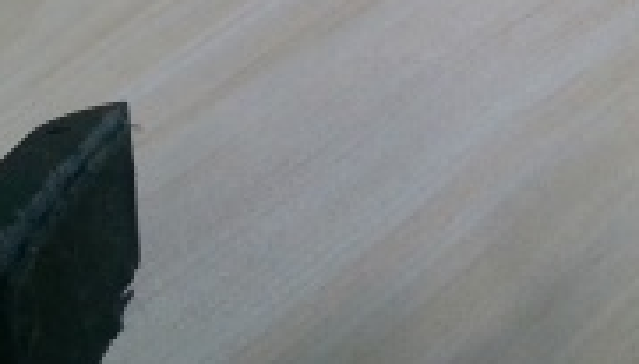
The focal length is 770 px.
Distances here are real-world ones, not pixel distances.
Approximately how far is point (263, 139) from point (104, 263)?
76mm

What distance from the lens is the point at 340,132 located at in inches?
6.41

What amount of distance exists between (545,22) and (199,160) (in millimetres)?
85

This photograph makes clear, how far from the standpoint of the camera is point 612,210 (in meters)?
0.15

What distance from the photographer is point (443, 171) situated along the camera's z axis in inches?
6.23

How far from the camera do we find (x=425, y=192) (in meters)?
0.16

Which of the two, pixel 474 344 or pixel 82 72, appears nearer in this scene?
pixel 474 344

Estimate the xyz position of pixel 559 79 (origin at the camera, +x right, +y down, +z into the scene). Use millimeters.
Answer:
(53, -23, 167)

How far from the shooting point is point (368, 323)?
0.15m

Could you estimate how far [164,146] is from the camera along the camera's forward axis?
162 millimetres

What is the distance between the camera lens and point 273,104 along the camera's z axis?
16.6cm

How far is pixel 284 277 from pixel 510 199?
48 millimetres

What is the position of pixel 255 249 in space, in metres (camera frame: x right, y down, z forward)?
(-0.012, 0.013, 0.152)

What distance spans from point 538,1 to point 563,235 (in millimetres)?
58

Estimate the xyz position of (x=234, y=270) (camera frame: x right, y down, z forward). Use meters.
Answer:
(-0.016, 0.017, 0.150)

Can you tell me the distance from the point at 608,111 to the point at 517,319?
5.2 centimetres

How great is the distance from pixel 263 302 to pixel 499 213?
0.163 ft

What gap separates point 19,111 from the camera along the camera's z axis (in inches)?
6.55

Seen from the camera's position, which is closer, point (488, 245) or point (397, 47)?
point (488, 245)

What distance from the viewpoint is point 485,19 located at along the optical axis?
175 mm

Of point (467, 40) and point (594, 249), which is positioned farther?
point (467, 40)
